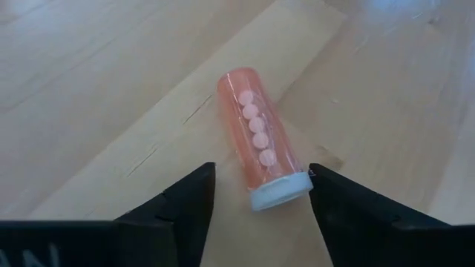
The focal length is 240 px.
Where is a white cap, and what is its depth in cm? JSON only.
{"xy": [291, 186], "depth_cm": 9.1}
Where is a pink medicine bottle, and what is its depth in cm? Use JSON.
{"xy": [277, 179], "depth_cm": 9.6}
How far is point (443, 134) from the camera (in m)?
0.139
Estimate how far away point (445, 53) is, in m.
0.167
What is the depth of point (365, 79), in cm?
14.8
